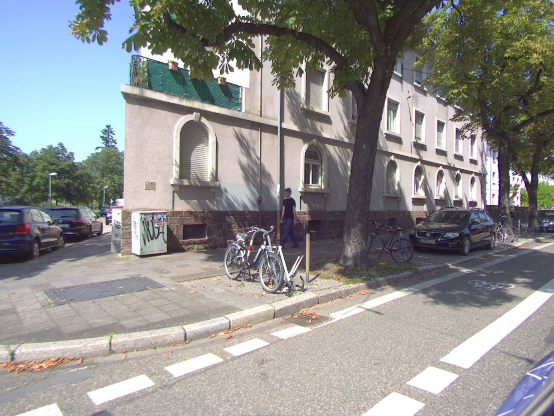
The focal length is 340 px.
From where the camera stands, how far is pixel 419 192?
65.6 feet

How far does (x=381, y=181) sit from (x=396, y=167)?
1899mm

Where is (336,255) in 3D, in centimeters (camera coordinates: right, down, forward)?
(157, 122, 926)

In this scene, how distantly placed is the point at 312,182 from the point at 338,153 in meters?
1.81

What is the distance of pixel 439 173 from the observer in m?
21.9

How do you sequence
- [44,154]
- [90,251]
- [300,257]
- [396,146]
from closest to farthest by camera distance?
[300,257]
[90,251]
[396,146]
[44,154]

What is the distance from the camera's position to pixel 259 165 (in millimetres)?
11456

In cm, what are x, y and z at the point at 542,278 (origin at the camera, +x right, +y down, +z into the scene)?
(573, 146, 772)

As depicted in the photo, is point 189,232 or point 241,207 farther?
point 241,207

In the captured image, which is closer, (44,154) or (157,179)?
(157,179)

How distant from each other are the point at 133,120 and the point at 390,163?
13.1 metres

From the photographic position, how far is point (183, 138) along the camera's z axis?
31.7 ft

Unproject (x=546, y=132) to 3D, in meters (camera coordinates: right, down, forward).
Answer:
(15.33, -4.16, 20.26)

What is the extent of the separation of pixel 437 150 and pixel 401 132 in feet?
15.4

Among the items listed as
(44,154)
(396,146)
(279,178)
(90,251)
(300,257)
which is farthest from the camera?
(44,154)

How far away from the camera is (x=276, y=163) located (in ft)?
39.3

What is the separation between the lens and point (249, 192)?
36.7 feet

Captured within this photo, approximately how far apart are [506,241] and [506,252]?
3440 mm

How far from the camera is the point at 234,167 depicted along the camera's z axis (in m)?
10.8

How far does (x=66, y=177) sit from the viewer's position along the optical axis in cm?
4295

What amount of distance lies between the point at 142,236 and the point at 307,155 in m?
7.70

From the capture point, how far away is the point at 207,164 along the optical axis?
401 inches

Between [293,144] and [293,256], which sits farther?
[293,144]
